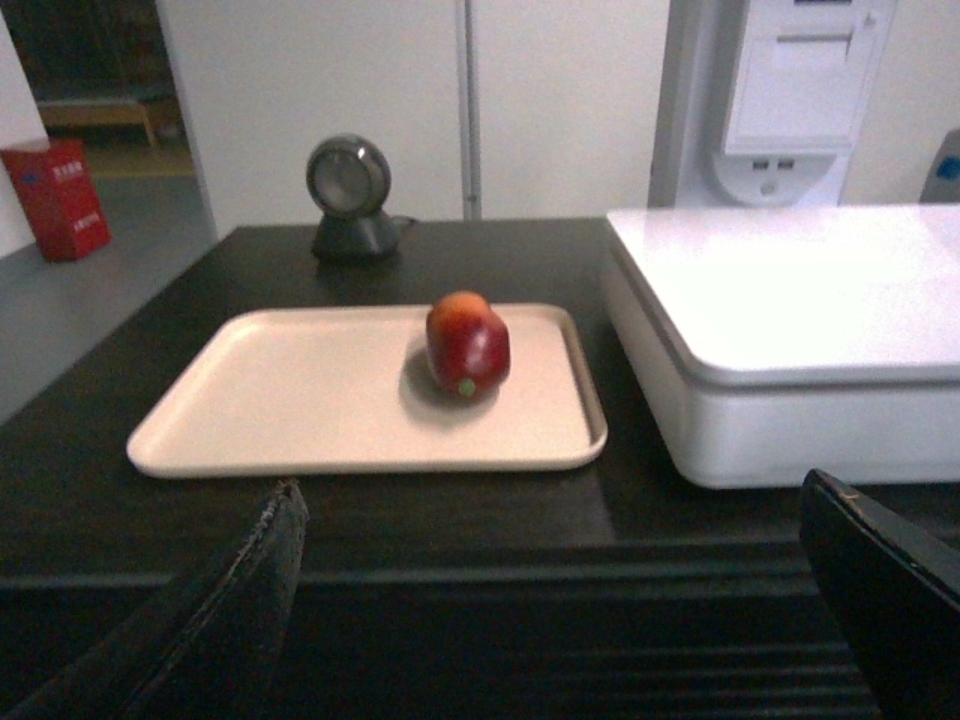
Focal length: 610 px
* **the tray near column 270, row 392 or the mango near column 470, row 348 closer to end-of-arm tool:** mango
